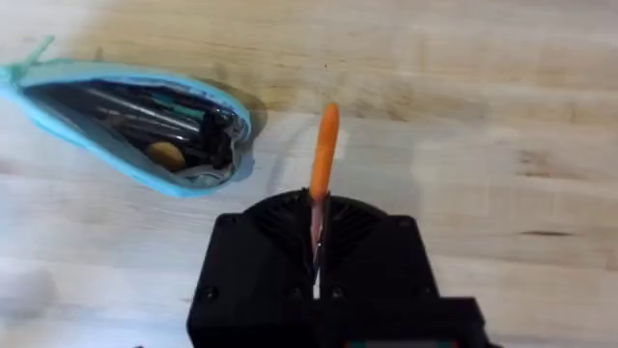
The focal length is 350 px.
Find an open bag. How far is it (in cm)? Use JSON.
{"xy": [145, 122], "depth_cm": 33.5}
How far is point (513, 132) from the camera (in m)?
0.367
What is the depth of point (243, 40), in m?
0.366
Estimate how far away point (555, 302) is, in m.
0.380
